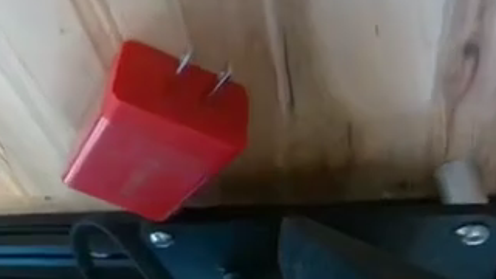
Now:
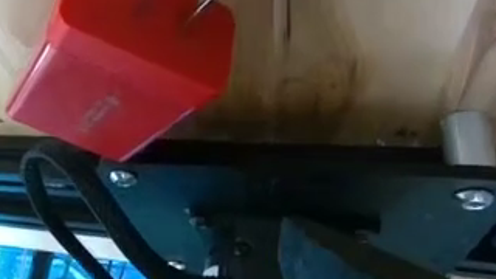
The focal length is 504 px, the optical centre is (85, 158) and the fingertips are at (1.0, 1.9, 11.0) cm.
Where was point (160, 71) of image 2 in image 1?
[192, 133]
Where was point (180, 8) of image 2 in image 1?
[203, 86]
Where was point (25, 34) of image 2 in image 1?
[74, 119]
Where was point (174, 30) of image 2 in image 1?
[200, 102]
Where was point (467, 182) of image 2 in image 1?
[462, 218]
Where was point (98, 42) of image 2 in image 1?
[142, 112]
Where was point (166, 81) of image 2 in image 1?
[197, 142]
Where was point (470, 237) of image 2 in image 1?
[480, 276]
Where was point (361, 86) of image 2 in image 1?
[359, 145]
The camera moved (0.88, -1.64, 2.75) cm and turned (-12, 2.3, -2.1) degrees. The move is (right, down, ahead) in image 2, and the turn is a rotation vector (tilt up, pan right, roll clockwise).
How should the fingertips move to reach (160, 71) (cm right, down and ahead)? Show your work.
In image 1: (192, 133)
Lens distortion: small
With the camera's turn undone = (192, 133) rotated by (12, -2.3, 2.1) degrees = (177, 29)
Parallax in y = 29 − 71 = -42 px
Pixels from centre = 29 − 158 = -129 px
Depth = (focal length × move down − pixels from centre × move ahead) ÷ parallax = (504 × (-1.64) − (-129) × 2.75) ÷ (-42) = (-826.56 − (-354.75)) ÷ (-42) = -471.81 ÷ (-42) = 11.2 cm
Right of the camera = (x − centre x) × depth ÷ focal length = (160 − 85) × 11.2 ÷ 504 = 1.7 cm
Down from the camera = (y − centre y) × depth ÷ focal length = (71 − 158) × 11.2 ÷ 504 = -1.9 cm
Offset = (right, down, depth) − fingertips = (1.7, -1.9, 11.2) − (1.0, 1.9, 11.0) = (0.7, -3.8, 0.2) cm
Between the fingers? no
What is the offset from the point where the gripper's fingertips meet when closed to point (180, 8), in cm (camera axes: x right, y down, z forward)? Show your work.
In image 1: (203, 86)
Lens distortion: small
With the camera's turn undone = (203, 86) rotated by (12, -2.3, 2.1) degrees = (192, -21)
Parallax in y = -21 − 8 = -29 px
Pixels from centre = -21 − 158 = -179 px
Depth = (focal length × move down − pixels from centre × move ahead) ÷ parallax = (504 × (-1.64) − (-179) × 2.75) ÷ (-29) = (-826.56 − (-492.25)) ÷ (-29) = -334.31 ÷ (-29) = 11.5 cm
Right of the camera = (x − centre x) × depth ÷ focal length = (180 − 85) × 11.5 ÷ 504 = 2.2 cm
Down from the camera = (y − centre y) × depth ÷ focal length = (8 − 158) × 11.5 ÷ 504 = -3.4 cm
Offset = (right, down, depth) − fingertips = (2.2, -3.4, 11.5) − (1.0, 1.9, 11.0) = (1.2, -5.3, 0.5) cm
Between the fingers? no
